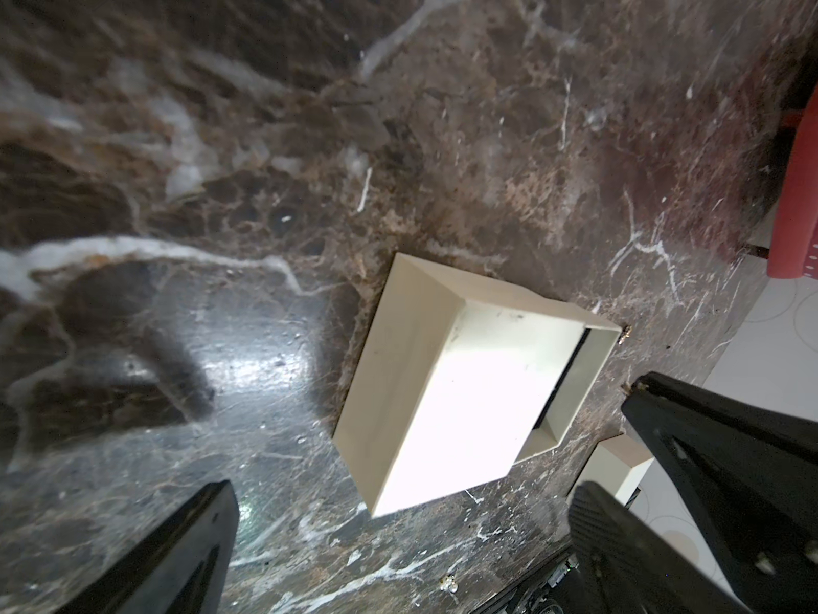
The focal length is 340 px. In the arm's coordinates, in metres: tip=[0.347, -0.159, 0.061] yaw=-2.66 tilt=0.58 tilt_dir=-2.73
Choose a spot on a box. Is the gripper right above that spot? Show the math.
Box: at (481, 363)
Going straight down, the gripper lands at: (329, 392)
Error right in the picture: about 0.039 m
Error up in the picture: about 0.020 m
Picture right, in the arm's axes = (cos(yaw), sin(yaw)) = (cos(-2.66), sin(-2.66)) = (-0.886, -0.463)
Picture up, in the arm's axes = (-sin(yaw), cos(yaw)) = (0.463, -0.886)
Move = error right * picture right + error up * picture up = 0.039 * (-0.886, -0.463) + 0.020 * (0.463, -0.886) = (-0.025, -0.036) m
Goal = tip + move = (0.347, -0.159) + (-0.025, -0.036) = (0.322, -0.195) m
Length of the move = sqrt((-0.025)^2 + (-0.036)^2) = 0.044 m
Lined up (within 0.02 m)? 0.044 >= 0.02, so no
